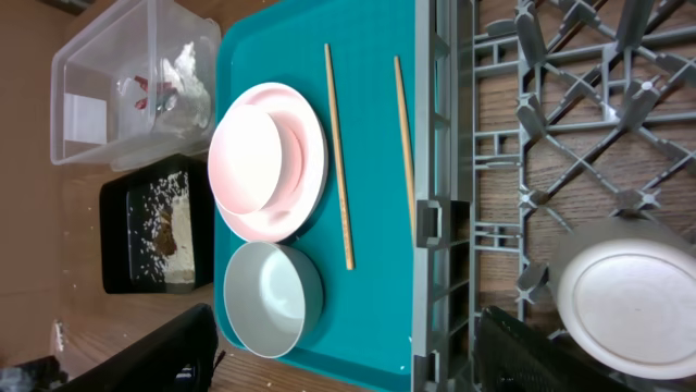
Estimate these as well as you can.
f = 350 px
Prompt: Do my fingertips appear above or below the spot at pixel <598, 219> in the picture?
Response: below

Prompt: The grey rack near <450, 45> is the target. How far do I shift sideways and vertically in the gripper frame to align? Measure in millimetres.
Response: right: 74mm and up: 64mm

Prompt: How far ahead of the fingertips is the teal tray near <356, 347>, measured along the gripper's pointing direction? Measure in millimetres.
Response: about 188mm

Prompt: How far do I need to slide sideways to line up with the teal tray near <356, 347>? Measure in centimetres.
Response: right: 1.0cm

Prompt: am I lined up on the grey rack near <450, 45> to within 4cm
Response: nope

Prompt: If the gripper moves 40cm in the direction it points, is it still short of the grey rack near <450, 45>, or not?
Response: nope

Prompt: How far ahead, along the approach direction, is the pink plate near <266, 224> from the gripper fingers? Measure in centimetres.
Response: about 28.8cm

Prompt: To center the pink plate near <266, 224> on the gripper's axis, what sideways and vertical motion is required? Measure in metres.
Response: left: 0.093m and down: 0.132m

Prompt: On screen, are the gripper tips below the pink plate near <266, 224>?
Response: yep

